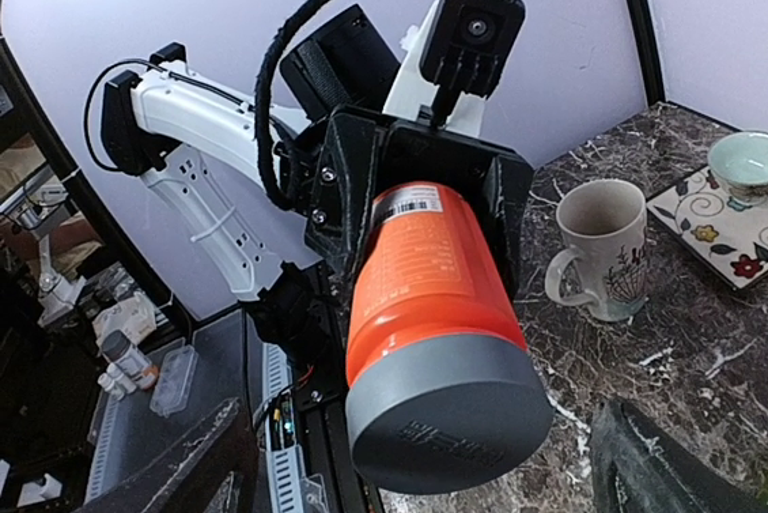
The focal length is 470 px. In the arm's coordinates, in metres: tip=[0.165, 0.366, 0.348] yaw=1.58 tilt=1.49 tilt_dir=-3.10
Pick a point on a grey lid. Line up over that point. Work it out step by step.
Grey lid: at (451, 408)
Where the gripper would land: (426, 430)
Offset right in the picture ≈ 0.007 m
Offset up in the picture ≈ 0.004 m
Picture right, in the arm's axes = (cos(yaw), sin(yaw)) = (cos(1.58), sin(1.58)) = (-0.009, 1.000)
Picture up, in the arm's axes = (-sin(yaw), cos(yaw)) = (-1.000, -0.009)
Move = offset right * picture right + offset up * picture up = 0.007 * (-0.009, 1.000) + 0.004 * (-1.000, -0.009) = (-0.004, 0.007) m
Target = tip + move = (0.165, 0.366) + (-0.004, 0.007) = (0.161, 0.373) m
Length of the move = sqrt((-0.004)^2 + 0.007^2) = 0.008 m
Already lined up (within 0.02 m)? 0.008 < 0.02, so yes
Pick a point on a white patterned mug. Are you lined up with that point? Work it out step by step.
White patterned mug: at (602, 214)
Where the gripper would land: (426, 430)
Offset right in the picture ≈ 0.121 m
Offset up in the picture ≈ 0.341 m
Picture right, in the arm's axes = (cos(yaw), sin(yaw)) = (cos(1.58), sin(1.58)) = (-0.009, 1.000)
Picture up, in the arm's axes = (-sin(yaw), cos(yaw)) = (-1.000, -0.009)
Move = offset right * picture right + offset up * picture up = 0.121 * (-0.009, 1.000) + 0.341 * (-1.000, -0.009) = (-0.342, 0.118) m
Target = tip + move = (0.165, 0.366) + (-0.342, 0.118) = (-0.177, 0.484) m
Length of the move = sqrt((-0.342)^2 + 0.118^2) = 0.362 m
Lined up (within 0.02 m)? 0.362 >= 0.02, so no
